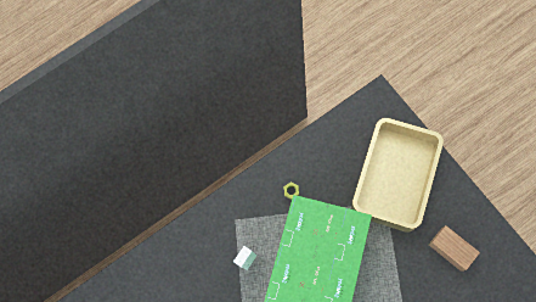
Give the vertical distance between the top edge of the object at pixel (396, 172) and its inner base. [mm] 38 millimetres
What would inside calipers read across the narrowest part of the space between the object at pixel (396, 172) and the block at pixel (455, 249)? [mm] 34 millimetres
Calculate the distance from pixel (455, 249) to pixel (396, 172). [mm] 163 millimetres
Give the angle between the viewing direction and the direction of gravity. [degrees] 18 deg
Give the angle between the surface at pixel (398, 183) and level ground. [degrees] 0 deg
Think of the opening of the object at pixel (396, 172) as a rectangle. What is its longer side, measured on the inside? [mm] 160 millimetres
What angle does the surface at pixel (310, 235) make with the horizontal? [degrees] 0 deg
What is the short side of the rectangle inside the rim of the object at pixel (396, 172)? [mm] 103 millimetres
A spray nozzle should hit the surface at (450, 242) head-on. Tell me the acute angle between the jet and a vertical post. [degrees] 0 deg
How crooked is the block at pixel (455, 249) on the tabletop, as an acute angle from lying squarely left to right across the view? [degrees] 42 deg
